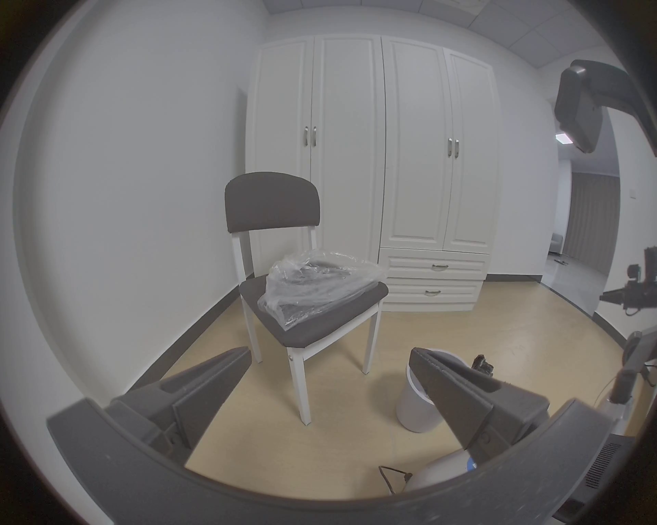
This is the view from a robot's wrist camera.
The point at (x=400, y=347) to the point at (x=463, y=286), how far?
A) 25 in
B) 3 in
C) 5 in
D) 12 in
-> A
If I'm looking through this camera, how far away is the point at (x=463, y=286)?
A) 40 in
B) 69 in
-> A
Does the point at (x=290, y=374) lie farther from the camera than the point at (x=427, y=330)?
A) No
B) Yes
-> A
